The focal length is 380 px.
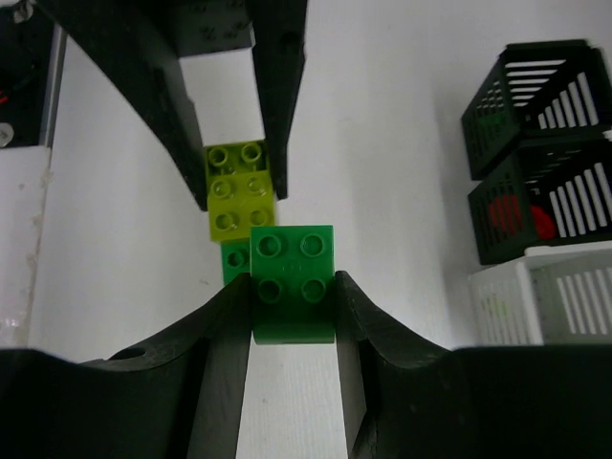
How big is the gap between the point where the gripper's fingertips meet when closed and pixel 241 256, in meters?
0.05

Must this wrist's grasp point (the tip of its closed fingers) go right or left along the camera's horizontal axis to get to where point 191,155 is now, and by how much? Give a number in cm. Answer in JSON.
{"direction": "left", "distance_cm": 4.5}

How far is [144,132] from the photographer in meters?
0.43

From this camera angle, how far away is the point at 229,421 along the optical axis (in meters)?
0.10

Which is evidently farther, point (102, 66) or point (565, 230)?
point (565, 230)

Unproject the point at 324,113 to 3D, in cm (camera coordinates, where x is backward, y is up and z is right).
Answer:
(-42.4, 13.4, 1.9)

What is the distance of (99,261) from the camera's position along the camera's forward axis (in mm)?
394

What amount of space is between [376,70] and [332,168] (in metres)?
0.13

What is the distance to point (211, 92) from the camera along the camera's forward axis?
437mm

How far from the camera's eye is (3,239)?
40.1cm

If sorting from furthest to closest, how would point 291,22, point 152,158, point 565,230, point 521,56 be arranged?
point 152,158 → point 565,230 → point 521,56 → point 291,22

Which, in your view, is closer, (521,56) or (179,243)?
(521,56)

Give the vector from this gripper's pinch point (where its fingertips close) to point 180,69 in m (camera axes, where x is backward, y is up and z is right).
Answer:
(-0.023, 0.094, -0.053)

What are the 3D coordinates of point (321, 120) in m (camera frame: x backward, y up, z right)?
(-0.422, 0.124, 0.015)

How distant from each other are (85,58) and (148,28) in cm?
40.9

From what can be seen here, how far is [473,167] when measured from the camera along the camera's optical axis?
0.39 metres

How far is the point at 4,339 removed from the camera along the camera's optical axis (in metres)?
0.37

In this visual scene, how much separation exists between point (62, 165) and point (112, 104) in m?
0.09

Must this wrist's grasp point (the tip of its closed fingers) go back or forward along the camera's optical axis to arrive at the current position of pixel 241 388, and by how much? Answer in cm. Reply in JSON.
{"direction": "back", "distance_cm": 3.2}

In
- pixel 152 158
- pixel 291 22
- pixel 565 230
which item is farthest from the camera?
pixel 152 158

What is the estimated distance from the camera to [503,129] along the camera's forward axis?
31.8 centimetres

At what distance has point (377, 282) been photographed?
375mm

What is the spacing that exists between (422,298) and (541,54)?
23.9cm

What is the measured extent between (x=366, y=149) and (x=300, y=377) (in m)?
0.24

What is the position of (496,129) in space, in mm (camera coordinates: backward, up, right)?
(-330, 90, 166)

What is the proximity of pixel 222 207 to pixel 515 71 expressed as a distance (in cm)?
30.6

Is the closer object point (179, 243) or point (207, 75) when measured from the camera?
point (179, 243)
